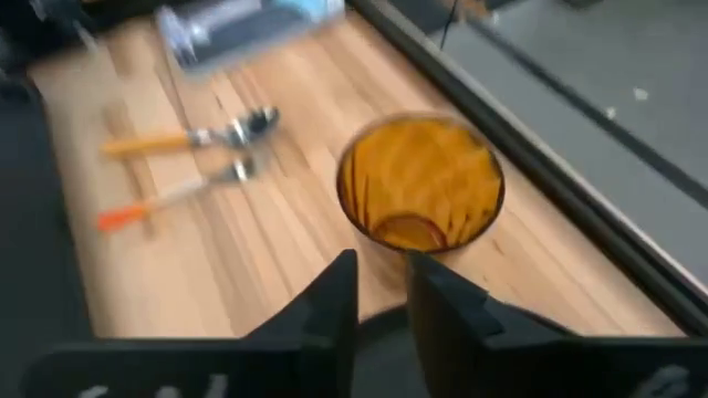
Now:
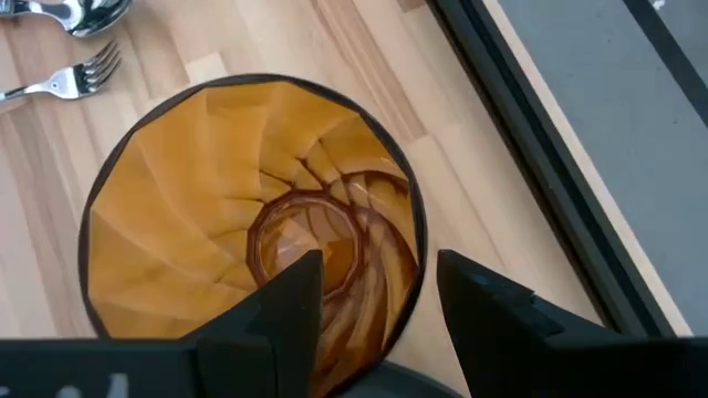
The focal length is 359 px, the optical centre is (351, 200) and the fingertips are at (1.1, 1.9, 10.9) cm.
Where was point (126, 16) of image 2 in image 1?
[268, 136]
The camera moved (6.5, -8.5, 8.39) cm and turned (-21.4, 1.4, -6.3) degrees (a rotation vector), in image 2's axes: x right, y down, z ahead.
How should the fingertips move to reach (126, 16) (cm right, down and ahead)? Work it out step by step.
In image 1: (268, 136)
Lens distortion: small
Without the rotation = (268, 136) rotated by (21.4, -1.4, 6.3) degrees = (262, -32)
Disparity in x = 262 − 126 = 136 px
Pixels from centre = 262 − 351 = -89 px
Depth = (focal length × move right − pixels from centre × move ahead) ÷ disparity = (359 × 6.5 − (-89) × 8.39) ÷ 136 = (2333.5 − (-746.71)) ÷ 136 = 3080.21 ÷ 136 = 22.6 cm
Right of the camera ≈ -14.4 cm
Down from the camera ≈ -11.8 cm
From the fingertips = (right, down, depth) − fingertips = (-14.4, -11.8, 22.6) − (1.1, 1.9, 10.9) = (-15.5, -13.7, 11.7) cm
Would the fingertips close on that exact spot? no
